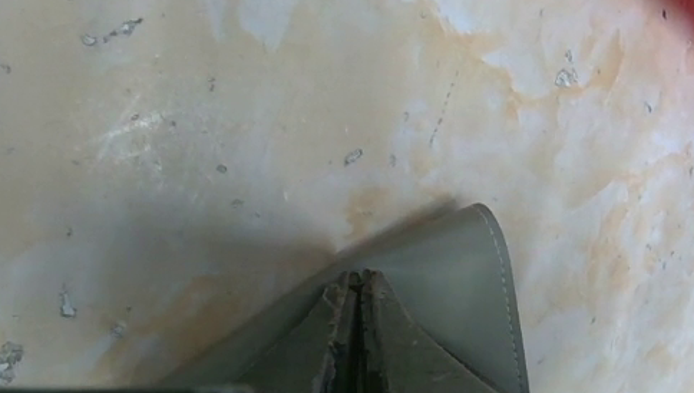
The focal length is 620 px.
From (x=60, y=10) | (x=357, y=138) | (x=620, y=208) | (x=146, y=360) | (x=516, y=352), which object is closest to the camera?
(x=60, y=10)

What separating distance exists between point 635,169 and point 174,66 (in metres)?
0.19

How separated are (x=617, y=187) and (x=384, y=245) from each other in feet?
0.38

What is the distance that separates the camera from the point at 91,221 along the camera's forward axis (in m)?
0.12

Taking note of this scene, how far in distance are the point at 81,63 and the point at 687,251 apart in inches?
10.74

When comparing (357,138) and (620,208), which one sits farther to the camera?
(620,208)

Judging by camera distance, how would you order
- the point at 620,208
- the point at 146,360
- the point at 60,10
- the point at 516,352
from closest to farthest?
the point at 60,10 < the point at 146,360 < the point at 516,352 < the point at 620,208

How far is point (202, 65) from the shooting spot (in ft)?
0.41

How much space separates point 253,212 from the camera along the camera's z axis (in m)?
0.14

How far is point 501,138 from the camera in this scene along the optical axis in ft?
0.61

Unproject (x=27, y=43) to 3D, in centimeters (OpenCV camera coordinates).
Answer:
(-5.4, -2.6, 10.5)

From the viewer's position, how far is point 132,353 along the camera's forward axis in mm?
128

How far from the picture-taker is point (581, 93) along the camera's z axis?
0.675 ft

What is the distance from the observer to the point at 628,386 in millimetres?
276

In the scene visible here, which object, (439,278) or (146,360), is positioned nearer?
(146,360)

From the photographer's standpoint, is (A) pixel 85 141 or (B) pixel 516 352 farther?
(B) pixel 516 352

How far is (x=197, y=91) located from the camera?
0.409 ft

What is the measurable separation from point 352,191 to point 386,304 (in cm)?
4.3

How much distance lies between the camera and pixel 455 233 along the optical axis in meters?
0.17

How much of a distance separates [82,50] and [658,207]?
0.762ft

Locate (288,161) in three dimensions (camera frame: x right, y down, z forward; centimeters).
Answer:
(-1.3, -0.8, 14.2)

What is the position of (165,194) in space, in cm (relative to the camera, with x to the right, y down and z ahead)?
(-3.7, 0.0, 12.5)

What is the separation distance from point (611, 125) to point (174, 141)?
0.16 meters
